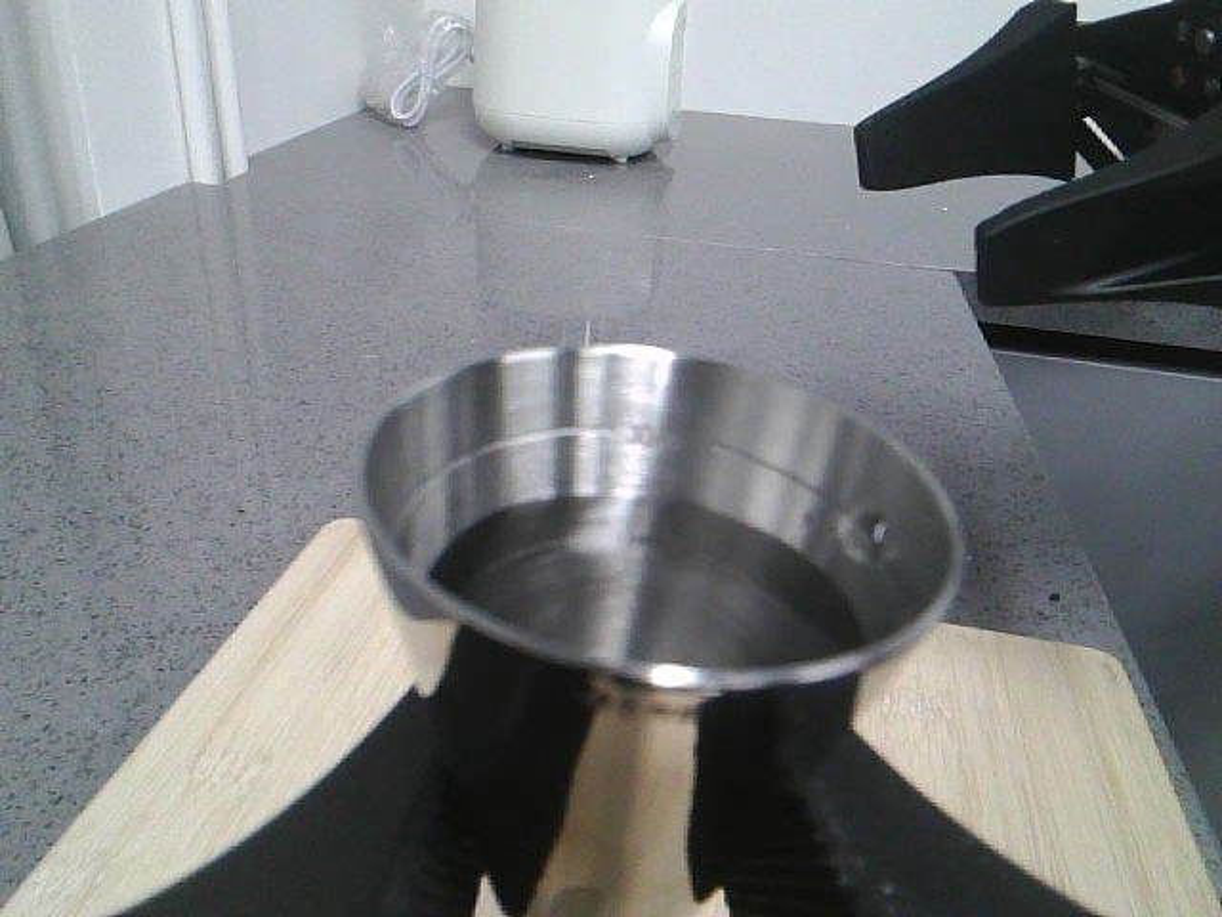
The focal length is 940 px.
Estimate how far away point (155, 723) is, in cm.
28.2
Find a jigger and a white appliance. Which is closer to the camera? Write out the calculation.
Jigger: pixel (659, 537), depth ~ 10.2 cm
White appliance: pixel (575, 65), depth ~ 91.0 cm
Depths: 10.2 < 91.0
Closer to the camera: jigger
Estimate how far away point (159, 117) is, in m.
0.748
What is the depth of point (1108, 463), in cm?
76.6
